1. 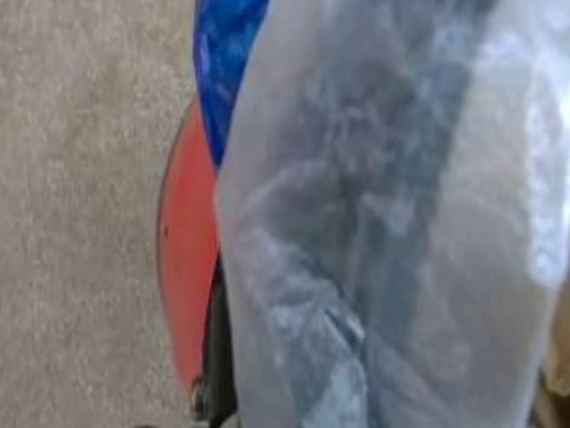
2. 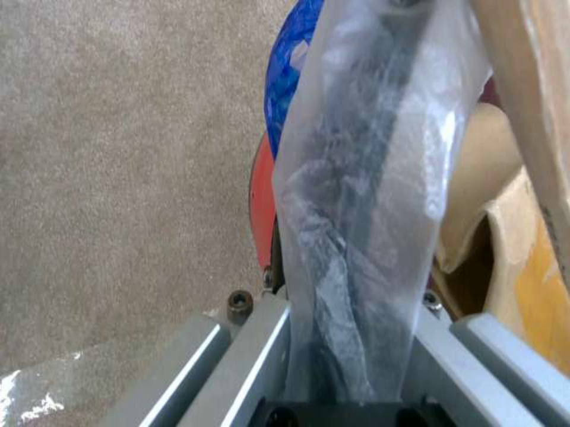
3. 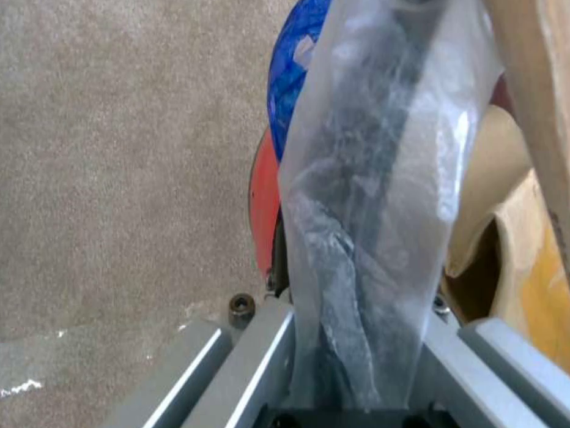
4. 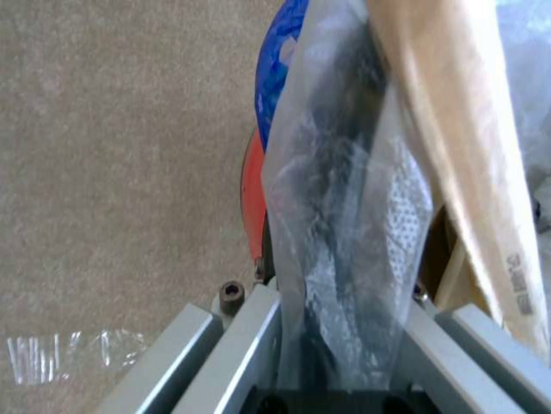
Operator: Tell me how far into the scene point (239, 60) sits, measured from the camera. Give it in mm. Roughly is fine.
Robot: approx. 474 mm
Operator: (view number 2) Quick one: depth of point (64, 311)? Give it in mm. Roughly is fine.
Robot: approx. 330 mm
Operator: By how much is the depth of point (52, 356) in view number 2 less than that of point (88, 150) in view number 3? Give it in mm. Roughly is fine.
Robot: 51 mm
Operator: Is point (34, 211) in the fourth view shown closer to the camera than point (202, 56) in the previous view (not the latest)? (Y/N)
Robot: Y
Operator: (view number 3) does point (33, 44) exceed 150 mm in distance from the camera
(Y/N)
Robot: Y
